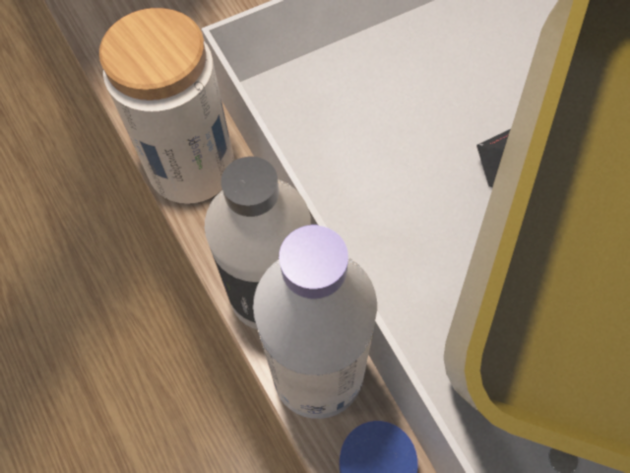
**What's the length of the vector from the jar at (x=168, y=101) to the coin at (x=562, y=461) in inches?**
13.5

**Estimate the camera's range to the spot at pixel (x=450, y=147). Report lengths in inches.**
21.5

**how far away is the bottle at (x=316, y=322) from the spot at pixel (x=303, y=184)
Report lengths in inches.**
9.3

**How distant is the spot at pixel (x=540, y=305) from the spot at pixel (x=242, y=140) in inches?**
10.7

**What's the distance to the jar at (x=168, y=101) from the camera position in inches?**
16.3

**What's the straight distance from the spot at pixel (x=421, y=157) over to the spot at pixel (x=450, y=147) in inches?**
1.0

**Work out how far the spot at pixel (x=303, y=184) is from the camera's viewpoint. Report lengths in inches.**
21.0

